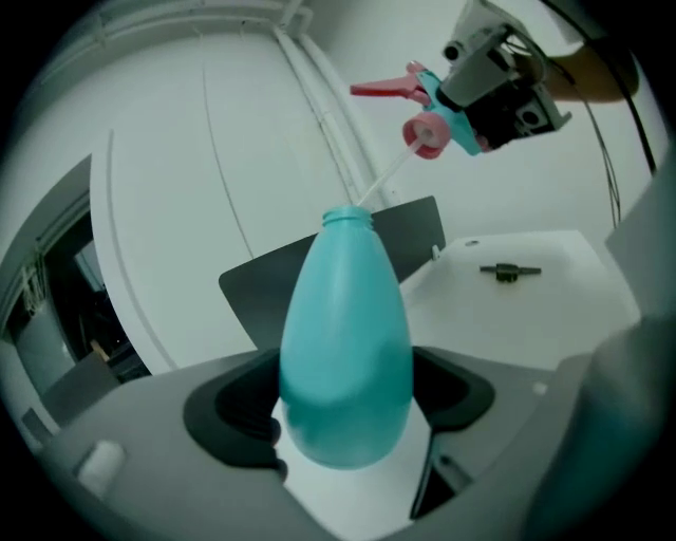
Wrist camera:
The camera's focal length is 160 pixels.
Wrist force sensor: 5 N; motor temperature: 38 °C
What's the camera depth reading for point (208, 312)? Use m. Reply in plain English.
From the lens, point (208, 312) is about 0.439 meters away.

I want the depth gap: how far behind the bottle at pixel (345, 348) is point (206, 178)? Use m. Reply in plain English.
The additional distance from the camera to point (206, 178), beyond the bottle at pixel (345, 348), is 0.356 meters.

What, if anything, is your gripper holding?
My gripper is holding a teal bottle with its top off.

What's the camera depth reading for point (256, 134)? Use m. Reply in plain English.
Point (256, 134) appears at a camera distance of 0.502 meters.

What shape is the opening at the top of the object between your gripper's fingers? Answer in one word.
Round

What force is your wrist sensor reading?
It reads 5 N.

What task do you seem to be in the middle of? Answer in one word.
Assembly

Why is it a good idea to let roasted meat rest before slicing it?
Resting lets the juices settle back into the meat, so it stays moist when cut.

